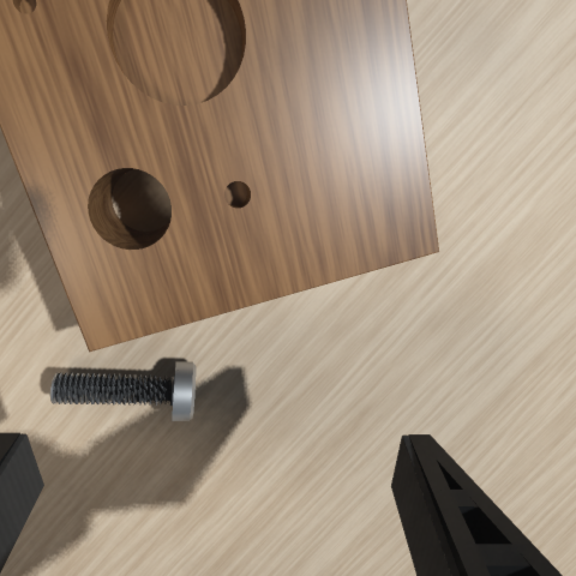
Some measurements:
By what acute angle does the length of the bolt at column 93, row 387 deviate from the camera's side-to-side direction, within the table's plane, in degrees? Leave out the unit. 7
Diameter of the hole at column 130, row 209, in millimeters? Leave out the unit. 19
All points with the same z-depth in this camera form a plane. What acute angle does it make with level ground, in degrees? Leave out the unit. 19
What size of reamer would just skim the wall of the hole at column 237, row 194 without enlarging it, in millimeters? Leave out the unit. 7
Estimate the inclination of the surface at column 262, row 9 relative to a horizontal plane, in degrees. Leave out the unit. 0
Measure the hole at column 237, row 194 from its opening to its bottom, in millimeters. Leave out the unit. 8
